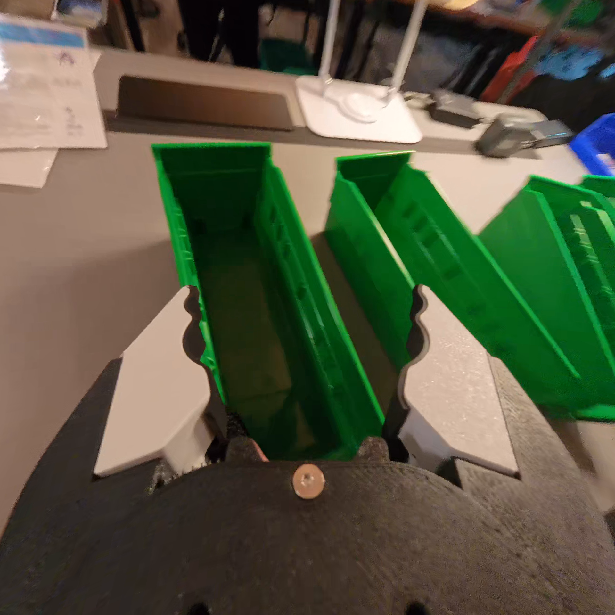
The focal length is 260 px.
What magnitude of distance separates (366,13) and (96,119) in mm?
1750

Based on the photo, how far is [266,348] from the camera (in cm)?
27.1

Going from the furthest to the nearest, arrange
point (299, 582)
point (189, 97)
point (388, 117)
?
point (388, 117), point (189, 97), point (299, 582)

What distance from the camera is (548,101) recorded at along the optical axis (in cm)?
177.5

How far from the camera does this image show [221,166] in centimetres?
24.9

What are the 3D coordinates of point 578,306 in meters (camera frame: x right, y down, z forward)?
(0.270, -0.001, 0.257)

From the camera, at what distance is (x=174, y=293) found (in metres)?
0.274

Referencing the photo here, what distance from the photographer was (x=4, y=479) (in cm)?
19.0

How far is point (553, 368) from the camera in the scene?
22.5 cm

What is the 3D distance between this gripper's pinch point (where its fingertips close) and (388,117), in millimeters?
519

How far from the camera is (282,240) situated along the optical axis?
0.254 metres

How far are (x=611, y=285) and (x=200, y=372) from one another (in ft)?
1.494

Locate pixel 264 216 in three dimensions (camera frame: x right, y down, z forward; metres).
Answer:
(-0.047, -0.100, 0.284)

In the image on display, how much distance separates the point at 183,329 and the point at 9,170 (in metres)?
0.379

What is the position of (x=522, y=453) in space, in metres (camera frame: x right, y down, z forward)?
(0.049, 0.033, 0.058)

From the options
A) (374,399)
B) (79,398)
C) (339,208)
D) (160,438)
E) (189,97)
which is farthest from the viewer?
(189,97)

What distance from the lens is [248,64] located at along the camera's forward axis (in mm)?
1632

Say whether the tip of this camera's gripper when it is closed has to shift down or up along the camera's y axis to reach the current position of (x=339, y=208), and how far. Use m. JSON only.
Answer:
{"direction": "up", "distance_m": 0.097}

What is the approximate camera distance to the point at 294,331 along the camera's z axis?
0.283 meters

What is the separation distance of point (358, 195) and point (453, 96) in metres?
0.509

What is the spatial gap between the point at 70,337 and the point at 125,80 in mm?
399

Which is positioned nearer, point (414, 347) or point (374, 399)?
point (414, 347)

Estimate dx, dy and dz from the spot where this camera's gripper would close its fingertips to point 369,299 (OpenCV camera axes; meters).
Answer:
(0.070, 0.006, 0.142)

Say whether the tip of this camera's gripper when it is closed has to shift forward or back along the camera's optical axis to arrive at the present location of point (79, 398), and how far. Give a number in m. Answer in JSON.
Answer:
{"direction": "forward", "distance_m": 0.067}

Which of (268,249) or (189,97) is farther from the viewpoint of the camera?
(189,97)

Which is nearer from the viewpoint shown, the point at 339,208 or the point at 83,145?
the point at 339,208

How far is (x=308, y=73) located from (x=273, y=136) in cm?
174.1
